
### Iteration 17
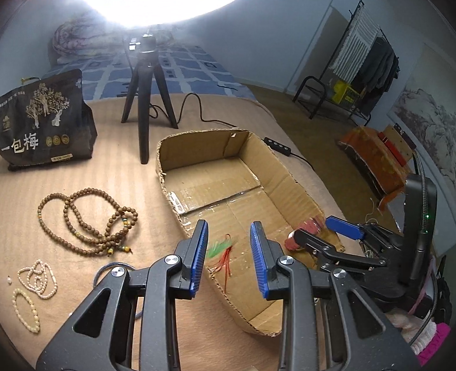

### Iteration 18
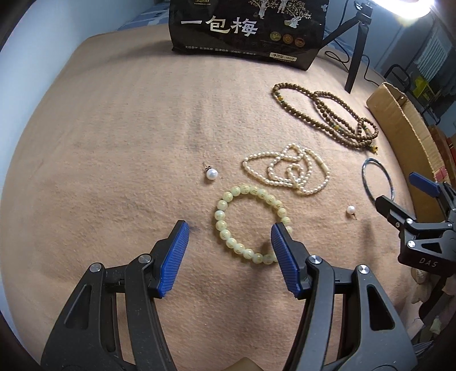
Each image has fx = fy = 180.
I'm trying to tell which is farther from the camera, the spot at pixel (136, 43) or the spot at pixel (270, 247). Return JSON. {"answer": "spot at pixel (136, 43)"}
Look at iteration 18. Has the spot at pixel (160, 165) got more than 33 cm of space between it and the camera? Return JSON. {"answer": false}
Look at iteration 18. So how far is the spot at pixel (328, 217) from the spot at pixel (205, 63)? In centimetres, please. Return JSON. {"answer_cm": 24}
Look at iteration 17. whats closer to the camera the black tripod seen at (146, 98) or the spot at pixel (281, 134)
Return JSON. {"answer": "black tripod seen at (146, 98)"}
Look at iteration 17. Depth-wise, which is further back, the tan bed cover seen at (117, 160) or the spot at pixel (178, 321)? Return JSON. {"answer": "tan bed cover seen at (117, 160)"}
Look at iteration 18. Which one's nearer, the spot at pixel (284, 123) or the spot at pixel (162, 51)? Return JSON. {"answer": "spot at pixel (284, 123)"}
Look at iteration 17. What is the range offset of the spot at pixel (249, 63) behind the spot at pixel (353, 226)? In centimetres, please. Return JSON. {"answer_cm": 130}
